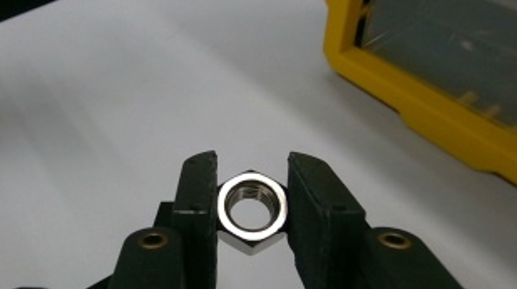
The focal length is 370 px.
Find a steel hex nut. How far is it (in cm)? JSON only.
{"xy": [250, 186], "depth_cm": 9.1}
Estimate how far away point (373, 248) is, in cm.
6.7
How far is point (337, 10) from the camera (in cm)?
23.4
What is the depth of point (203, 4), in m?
0.357
